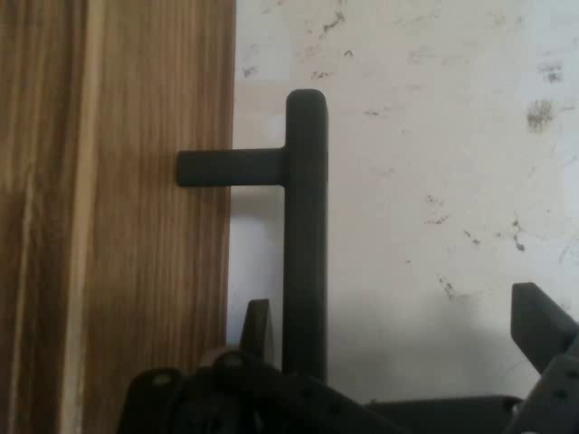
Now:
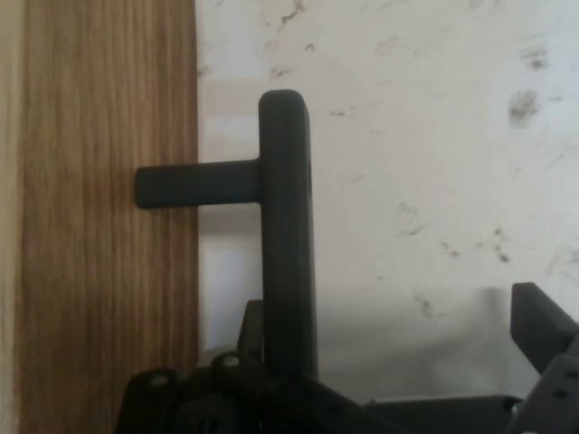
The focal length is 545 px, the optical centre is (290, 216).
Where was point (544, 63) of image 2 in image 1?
[559, 77]
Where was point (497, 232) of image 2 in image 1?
[514, 224]
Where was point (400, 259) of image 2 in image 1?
[425, 246]
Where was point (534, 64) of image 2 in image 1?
[550, 77]
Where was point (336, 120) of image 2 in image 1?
[370, 119]
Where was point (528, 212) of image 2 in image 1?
[543, 207]
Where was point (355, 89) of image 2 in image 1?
[388, 92]
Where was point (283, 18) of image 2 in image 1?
[325, 27]
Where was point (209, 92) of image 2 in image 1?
[254, 90]
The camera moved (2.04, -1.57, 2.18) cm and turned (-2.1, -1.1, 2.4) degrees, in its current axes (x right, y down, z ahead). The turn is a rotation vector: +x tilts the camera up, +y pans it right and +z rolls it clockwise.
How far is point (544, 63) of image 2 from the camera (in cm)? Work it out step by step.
Same point in image 1: (559, 77)
Lens distortion: small
Corrected for the turn = (559, 77) rotated by (2.1, 1.1, -2.4) degrees = (568, 42)
Shift in x = 568 - 544 = 24 px
Pixels from centre = 568 - 290 = 278 px
Depth = (focal length · move right - pixels from centre · move ahead) / shift = (545 · 2.04 - 278 · 2.18) / 24 = (1111.8 - 606.04) / 24 = 505.76 / 24 = 21.1 cm
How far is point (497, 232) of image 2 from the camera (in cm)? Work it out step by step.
Same point in image 1: (514, 224)
Lens distortion: small
Corrected for the turn = (514, 224) rotated by (2.1, 1.1, -2.4) degrees = (526, 194)
Shift in y = 194 - 232 = -38 px
Pixels from centre = 194 - 216 = -22 px
Depth = (focal length · move down - pixels from centre · move ahead) / shift = (545 · (-1.57) - (-22) · 2.18) / (-38) = (-855.65 - (-47.96)) / (-38) = -807.69 / (-38) = 21.3 cm
